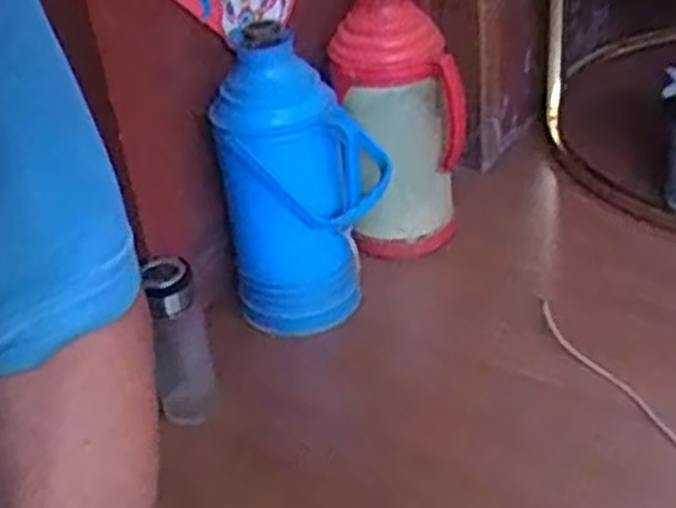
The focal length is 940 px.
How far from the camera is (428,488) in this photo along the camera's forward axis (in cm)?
93.7

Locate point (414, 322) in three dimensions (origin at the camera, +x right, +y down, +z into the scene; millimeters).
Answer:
(98, 87, 1205)

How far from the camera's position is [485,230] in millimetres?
1343

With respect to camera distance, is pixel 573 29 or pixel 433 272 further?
pixel 573 29

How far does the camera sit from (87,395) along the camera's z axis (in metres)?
0.333

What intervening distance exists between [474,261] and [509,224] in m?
0.142

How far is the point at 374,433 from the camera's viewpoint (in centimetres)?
101.0

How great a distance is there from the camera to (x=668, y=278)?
133.0cm

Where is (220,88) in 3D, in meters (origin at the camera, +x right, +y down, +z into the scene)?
(-0.129, -0.182, 1.034)

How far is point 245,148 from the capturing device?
103.5 centimetres

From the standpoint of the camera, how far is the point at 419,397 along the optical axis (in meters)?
1.088

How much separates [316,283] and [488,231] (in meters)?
0.351

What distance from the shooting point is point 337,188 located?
107.1cm

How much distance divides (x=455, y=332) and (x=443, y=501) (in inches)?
11.95

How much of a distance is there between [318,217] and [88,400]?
2.409ft

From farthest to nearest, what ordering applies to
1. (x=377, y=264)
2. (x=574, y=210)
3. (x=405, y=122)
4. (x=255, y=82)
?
(x=574, y=210) → (x=377, y=264) → (x=405, y=122) → (x=255, y=82)

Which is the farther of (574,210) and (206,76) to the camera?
(574,210)

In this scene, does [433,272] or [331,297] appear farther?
[433,272]

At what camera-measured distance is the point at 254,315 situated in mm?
1153

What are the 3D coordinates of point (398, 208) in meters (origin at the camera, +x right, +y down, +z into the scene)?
(0.078, -0.058, 1.203)

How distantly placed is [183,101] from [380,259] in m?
0.365

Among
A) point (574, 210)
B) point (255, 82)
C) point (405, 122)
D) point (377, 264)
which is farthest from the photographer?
point (574, 210)

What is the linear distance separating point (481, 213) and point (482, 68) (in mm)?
212
